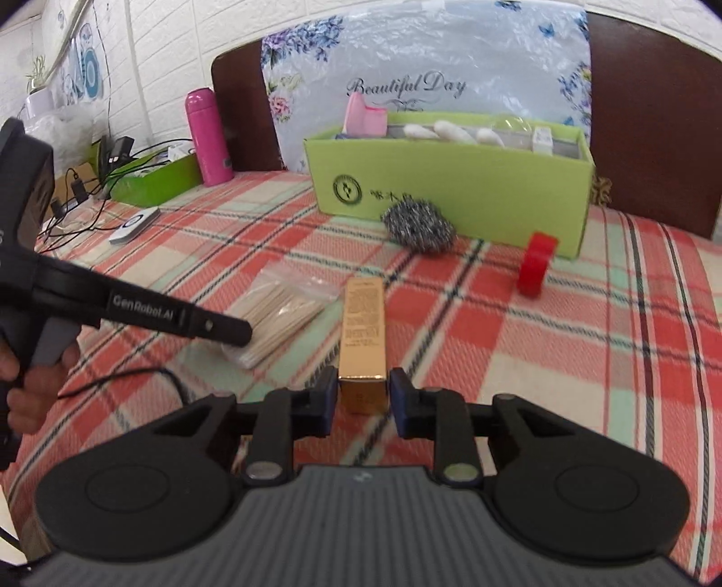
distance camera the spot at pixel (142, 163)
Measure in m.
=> Somewhere near 0.673 m.
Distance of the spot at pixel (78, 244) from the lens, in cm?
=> Depth: 48.1 cm.
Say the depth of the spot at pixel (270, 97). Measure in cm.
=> The camera is 48.6 cm from the spot at pixel (270, 97).
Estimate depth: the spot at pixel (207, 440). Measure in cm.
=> Somewhere near 6.4 cm.
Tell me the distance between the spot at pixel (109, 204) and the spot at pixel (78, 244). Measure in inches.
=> roughly 8.5 in
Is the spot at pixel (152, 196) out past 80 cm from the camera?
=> No.
